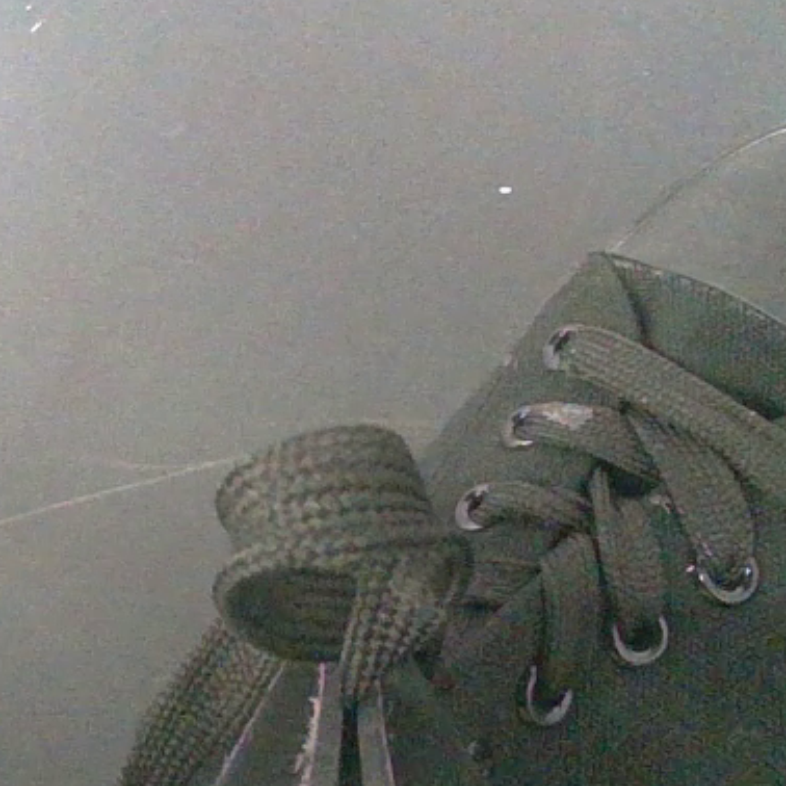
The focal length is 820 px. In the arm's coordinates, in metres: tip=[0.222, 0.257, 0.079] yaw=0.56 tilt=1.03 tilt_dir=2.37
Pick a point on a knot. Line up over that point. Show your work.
Knot: at (346, 568)
Where the gripper would land: (350, 687)
Error right in the image ≈ 0.004 m
Error up in the image ≈ 0.010 m
Image right, in the arm's axes = (cos(yaw), sin(yaw)) = (cos(0.56), sin(0.56)) = (0.847, 0.531)
Image up, in the arm's axes = (-sin(yaw), cos(yaw)) = (-0.531, 0.847)
Move = error right × image right + error up × image up = 0.004 × (0.847, 0.531) + 0.010 × (-0.531, 0.847) = (-0.002, 0.011) m
Target = tip + move = (0.222, 0.257) + (-0.002, 0.011) = (0.220, 0.268) m
Distance to move = √((-0.002)² + 0.011²) = 0.011 m
Lined up before the move (within 0.02 m)? 0.011 < 0.02, so yes
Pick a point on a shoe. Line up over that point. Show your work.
Shoe: at (656, 639)
Where the gripper would land: (350, 687)
Error right in the image ≈ 0.034 m
Error up in the image ≈ 0.011 m
Image right, in the arm's axes = (cos(yaw), sin(yaw)) = (cos(0.56), sin(0.56)) = (0.847, 0.531)
Image up, in the arm's axes = (-sin(yaw), cos(yaw)) = (-0.531, 0.847)
Move = error right × image right + error up × image up = 0.034 × (0.847, 0.531) + 0.011 × (-0.531, 0.847) = (0.023, 0.027) m
Target = tip + move = (0.222, 0.257) + (0.023, 0.027) = (0.245, 0.284) m
Distance to move = √(0.023² + 0.027²) = 0.035 m
Lined up before the move (within 0.02 m)? 0.035 ≥ 0.02, so no
